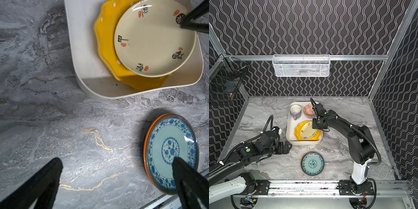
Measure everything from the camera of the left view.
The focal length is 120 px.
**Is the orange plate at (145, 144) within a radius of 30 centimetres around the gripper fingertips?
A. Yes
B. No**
A. Yes

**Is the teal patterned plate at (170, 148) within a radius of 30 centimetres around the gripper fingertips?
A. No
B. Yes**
B. Yes

